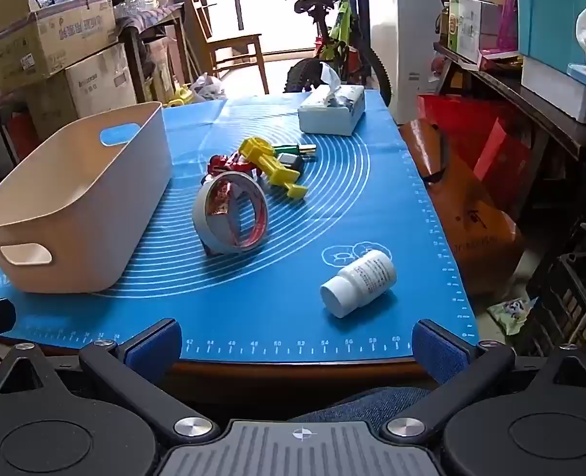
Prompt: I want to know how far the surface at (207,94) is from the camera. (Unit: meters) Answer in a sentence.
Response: From the viewpoint of this photo, the surface at (207,94) is 1.898 m away.

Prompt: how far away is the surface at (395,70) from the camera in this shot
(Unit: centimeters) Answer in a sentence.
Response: The surface at (395,70) sits 153.1 cm from the camera.

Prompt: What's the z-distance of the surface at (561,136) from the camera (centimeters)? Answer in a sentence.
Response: The distance between the lens and the surface at (561,136) is 56.7 cm.

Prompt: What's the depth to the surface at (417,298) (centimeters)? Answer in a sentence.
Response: Along the camera's viewing axis, the surface at (417,298) is 32.1 cm out.

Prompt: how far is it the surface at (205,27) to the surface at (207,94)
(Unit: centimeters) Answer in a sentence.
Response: The 3D distance between the surface at (205,27) and the surface at (207,94) comes to 54.3 cm.

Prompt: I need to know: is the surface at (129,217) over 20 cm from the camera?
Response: yes

